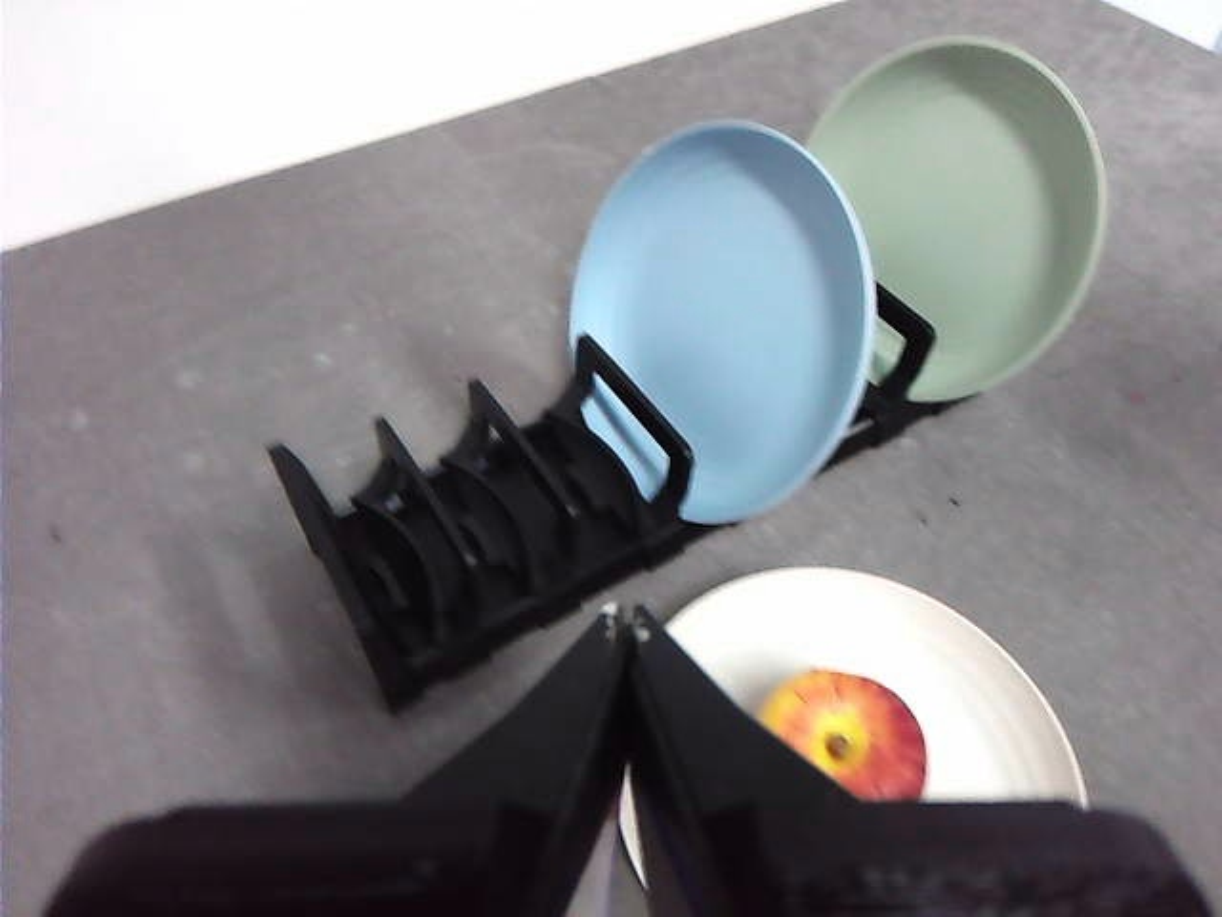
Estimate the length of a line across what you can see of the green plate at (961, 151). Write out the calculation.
Physical size ≈ 18.8 cm
Edges: (913, 46), (1038, 352)
Apparent size = √((1038 - 913)² + (352 - 46)²) = 331 px
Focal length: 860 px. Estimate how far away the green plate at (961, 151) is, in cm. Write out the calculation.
Depth = focal length · physical size / apparent size = 860 · 18.8 / 331 = 48.8 cm
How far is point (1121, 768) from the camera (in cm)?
40.7
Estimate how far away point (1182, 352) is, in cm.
58.9
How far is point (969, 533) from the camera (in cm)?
49.2
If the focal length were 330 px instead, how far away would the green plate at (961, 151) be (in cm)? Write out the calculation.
Depth = focal length · physical size / apparent size = 330 · 18.8 / 331 = 18.7 cm
